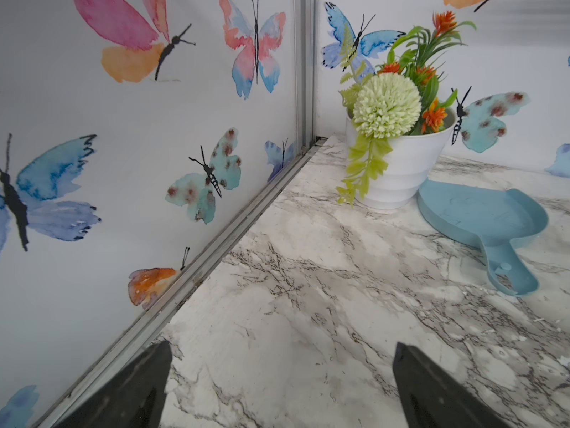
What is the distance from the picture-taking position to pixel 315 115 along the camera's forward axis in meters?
0.523

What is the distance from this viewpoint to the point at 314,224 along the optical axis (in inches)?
13.54

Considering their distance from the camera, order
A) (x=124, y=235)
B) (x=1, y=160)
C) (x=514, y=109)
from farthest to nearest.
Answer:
1. (x=514, y=109)
2. (x=124, y=235)
3. (x=1, y=160)

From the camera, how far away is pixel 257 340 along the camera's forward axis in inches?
9.26

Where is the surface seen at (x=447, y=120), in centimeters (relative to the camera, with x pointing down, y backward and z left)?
(-10.2, -28.6, -19.0)

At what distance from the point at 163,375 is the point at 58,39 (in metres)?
0.239

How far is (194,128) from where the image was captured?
31.2 cm

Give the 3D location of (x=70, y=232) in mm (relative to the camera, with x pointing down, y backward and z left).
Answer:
(17, -223, 204)

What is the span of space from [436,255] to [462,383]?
5.12 inches

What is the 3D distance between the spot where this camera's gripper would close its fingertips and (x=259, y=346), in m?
0.154

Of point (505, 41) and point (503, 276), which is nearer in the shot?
point (503, 276)

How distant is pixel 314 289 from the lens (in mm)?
272

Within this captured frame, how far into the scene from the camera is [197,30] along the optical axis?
0.279 meters

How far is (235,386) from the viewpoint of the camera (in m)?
0.209

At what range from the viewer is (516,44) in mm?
334

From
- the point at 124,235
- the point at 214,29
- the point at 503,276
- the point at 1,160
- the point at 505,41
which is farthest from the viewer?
the point at 505,41

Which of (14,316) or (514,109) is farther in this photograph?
(514,109)

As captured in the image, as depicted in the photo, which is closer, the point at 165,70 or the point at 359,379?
the point at 359,379

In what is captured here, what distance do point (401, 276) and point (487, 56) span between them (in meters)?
0.328

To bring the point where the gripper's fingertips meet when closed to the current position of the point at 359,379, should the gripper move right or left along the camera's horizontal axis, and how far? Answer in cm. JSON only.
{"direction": "right", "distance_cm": 6.7}

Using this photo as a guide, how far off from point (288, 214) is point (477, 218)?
10.05 inches

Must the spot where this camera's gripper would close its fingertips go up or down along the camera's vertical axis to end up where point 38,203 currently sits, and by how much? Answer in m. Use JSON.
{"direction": "up", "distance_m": 0.060}

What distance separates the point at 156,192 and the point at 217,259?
112 mm

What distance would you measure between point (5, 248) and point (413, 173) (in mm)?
403

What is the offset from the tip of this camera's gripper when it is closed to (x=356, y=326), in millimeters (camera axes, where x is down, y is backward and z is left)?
(53, -145, -73)

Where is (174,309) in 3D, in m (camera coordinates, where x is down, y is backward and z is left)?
(0.103, -0.272, 0.127)

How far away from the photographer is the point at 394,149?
27.6 cm
